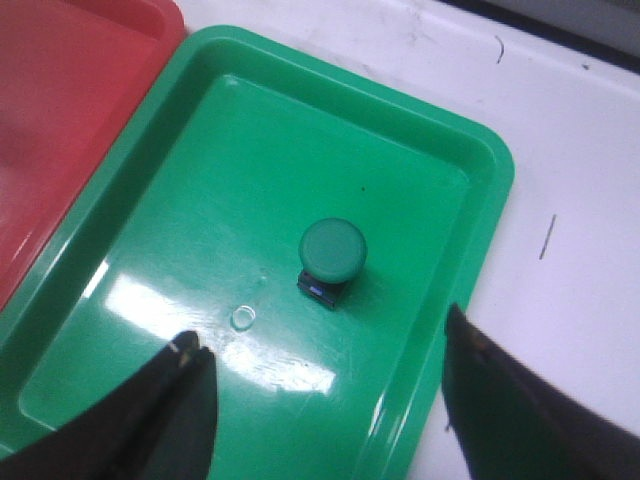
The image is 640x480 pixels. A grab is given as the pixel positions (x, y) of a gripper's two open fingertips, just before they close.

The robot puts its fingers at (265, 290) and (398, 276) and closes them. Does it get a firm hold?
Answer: Yes

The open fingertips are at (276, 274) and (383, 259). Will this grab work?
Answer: Yes

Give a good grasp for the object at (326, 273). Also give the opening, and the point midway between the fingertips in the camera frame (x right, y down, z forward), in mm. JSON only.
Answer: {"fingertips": [[282, 251], [378, 275]], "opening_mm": 59, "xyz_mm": [8, 21, 297]}

